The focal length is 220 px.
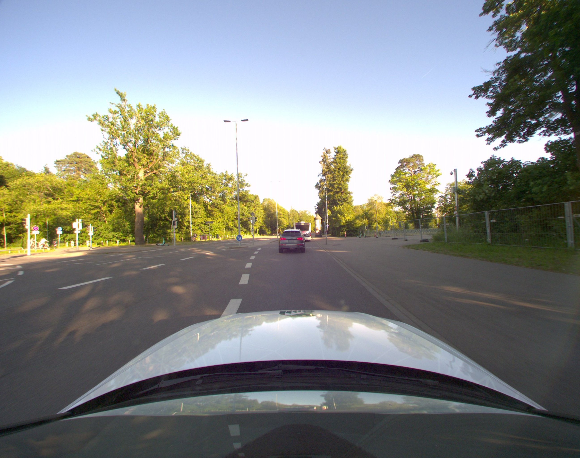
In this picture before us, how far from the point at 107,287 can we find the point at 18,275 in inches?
216

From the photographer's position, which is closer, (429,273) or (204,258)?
(429,273)

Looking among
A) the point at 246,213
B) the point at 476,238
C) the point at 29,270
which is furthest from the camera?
the point at 246,213

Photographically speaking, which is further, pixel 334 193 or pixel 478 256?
pixel 334 193

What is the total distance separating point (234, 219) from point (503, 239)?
62979mm

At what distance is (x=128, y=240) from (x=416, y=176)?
64.9 metres

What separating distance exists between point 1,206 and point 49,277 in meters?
47.1

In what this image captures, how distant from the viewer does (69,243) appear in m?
40.0

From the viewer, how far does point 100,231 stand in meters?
39.3

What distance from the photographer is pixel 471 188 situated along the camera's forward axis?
13493 mm

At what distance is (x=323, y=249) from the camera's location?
16.3 meters

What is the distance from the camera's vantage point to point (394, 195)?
61034 millimetres

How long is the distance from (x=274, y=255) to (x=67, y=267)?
9.59 meters

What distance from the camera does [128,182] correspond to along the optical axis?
79.2 ft

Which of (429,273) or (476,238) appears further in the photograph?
(476,238)

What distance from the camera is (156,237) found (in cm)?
3937

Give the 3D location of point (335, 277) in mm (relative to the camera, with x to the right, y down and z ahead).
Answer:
(1307, 1538, 6781)

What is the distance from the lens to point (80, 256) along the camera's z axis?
51.6ft

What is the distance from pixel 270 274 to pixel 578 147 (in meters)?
14.7

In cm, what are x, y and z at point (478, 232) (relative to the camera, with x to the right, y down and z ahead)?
(1084, 30, 1277)

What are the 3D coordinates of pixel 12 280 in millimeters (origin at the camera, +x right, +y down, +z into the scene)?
(-9169, 1686, 7059)

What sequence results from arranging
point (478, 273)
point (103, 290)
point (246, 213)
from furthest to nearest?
point (246, 213), point (478, 273), point (103, 290)

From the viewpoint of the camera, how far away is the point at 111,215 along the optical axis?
125 feet
